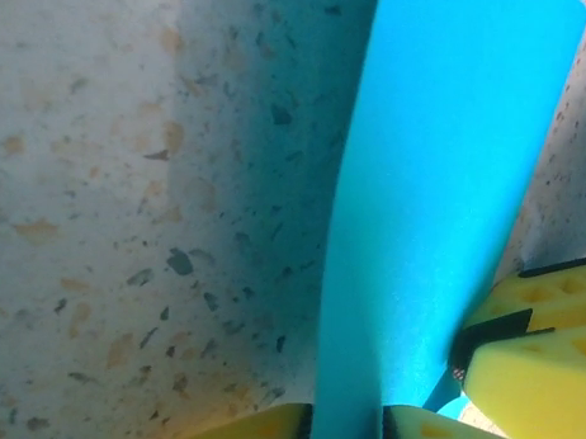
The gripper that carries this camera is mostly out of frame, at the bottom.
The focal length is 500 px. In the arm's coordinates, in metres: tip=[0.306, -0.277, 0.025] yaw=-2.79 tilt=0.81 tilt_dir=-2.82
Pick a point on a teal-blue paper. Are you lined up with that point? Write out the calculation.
Teal-blue paper: at (477, 29)
Where the gripper would land if lowered vertically: (343, 423)
Offset right in the image ≈ 0.037 m
Offset up in the image ≈ 0.067 m
Image right, in the arm's axes = (cos(yaw), sin(yaw)) = (cos(-2.79), sin(-2.79)) = (-0.939, -0.344)
Image up, in the arm's axes = (-sin(yaw), cos(yaw)) = (0.344, -0.939)
Move = offset right × image right + offset up × image up = 0.037 × (-0.939, -0.344) + 0.067 × (0.344, -0.939) = (-0.012, -0.076) m
New position = tip + move = (0.306, -0.277) + (-0.012, -0.076) = (0.294, -0.353) m
Length of the move = √((-0.012)² + (-0.076)²) = 0.077 m
Lined up (within 0.02 m)? 0.077 ≥ 0.02, so no
